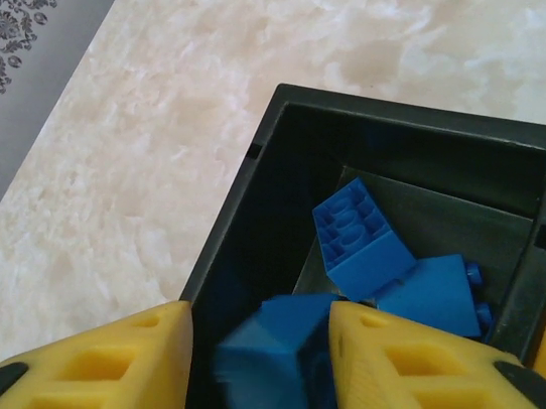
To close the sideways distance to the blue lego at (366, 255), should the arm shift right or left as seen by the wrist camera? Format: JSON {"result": "right"}
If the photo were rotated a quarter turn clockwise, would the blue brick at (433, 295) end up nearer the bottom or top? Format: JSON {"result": "bottom"}
